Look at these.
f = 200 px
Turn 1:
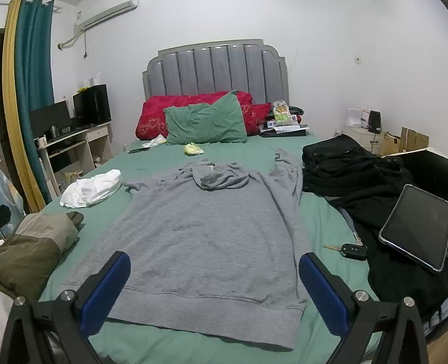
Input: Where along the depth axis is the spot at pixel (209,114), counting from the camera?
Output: 1459 mm
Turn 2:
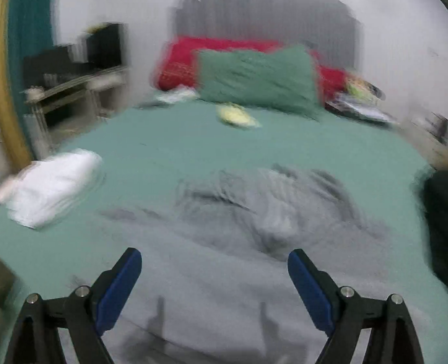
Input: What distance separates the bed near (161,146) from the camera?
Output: 602 mm
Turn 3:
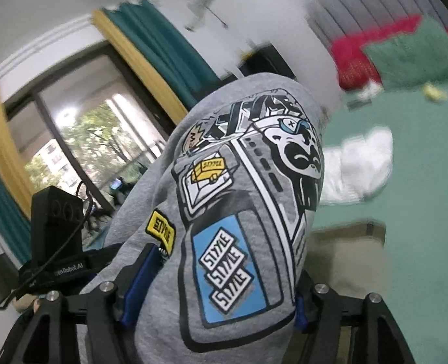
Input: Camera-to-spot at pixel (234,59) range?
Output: 2186 mm
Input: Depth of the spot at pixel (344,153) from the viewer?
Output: 473 mm
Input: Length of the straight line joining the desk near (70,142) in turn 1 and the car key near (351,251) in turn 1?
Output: 2352 mm
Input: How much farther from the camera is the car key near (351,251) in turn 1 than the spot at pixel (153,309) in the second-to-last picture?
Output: 152 mm
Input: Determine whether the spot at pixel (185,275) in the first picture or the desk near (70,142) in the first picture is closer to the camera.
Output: the spot at pixel (185,275) in the first picture
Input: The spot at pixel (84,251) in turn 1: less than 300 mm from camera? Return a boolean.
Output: false
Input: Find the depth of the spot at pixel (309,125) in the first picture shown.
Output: 2190 mm
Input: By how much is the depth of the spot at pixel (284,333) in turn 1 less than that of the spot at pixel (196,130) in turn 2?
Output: 464 mm
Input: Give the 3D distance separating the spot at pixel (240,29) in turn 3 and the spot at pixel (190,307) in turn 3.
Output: 2556 mm
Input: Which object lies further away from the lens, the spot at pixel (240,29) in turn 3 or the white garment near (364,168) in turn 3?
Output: the spot at pixel (240,29) in turn 3
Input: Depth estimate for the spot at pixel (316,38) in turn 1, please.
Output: 1752 mm
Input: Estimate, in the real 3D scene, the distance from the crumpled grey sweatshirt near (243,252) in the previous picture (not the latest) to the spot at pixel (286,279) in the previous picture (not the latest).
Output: 79 mm
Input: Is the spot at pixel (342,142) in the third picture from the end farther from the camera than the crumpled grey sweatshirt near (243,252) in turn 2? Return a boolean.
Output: true
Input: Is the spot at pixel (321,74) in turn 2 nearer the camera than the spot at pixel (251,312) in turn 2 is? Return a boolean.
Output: false
